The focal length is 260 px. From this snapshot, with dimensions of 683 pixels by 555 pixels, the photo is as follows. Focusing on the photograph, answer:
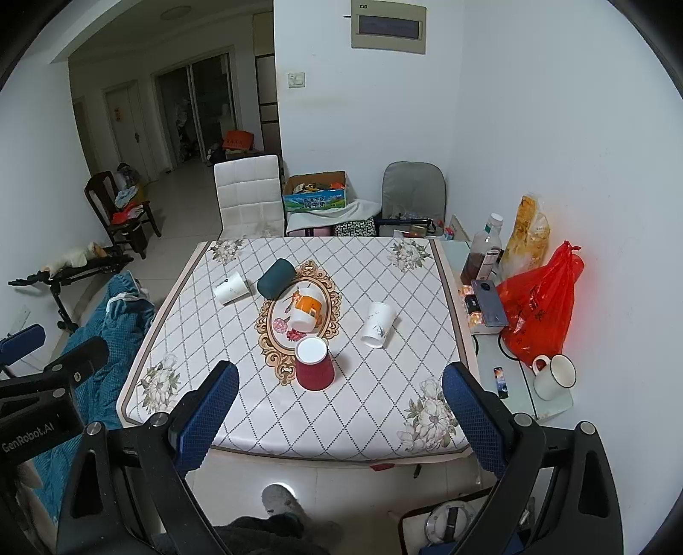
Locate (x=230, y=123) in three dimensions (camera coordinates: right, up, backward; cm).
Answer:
(-180.8, 278.3, -345.7)

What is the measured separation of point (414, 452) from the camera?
0.438 metres

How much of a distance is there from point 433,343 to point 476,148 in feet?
3.006

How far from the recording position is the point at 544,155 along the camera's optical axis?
47.8 centimetres

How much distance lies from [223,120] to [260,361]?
4516mm

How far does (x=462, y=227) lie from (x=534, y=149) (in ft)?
2.297

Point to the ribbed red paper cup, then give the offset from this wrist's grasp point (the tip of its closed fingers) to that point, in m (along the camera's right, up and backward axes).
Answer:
(314,369), offset (-0.049, -0.116, -0.359)

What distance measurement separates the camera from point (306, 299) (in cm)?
64.1

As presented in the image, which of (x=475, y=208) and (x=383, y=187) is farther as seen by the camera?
(x=383, y=187)

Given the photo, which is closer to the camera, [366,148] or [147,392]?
[147,392]

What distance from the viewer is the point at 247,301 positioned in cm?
71.7

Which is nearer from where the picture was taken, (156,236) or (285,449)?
(285,449)

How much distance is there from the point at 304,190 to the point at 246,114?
307.8 centimetres

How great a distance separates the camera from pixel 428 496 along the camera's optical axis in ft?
2.869

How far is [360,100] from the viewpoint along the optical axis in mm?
1092

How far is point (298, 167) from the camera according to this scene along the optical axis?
1400 millimetres

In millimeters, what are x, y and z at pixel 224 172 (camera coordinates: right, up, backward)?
(-642, 662, -1268)

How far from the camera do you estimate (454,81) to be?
927mm
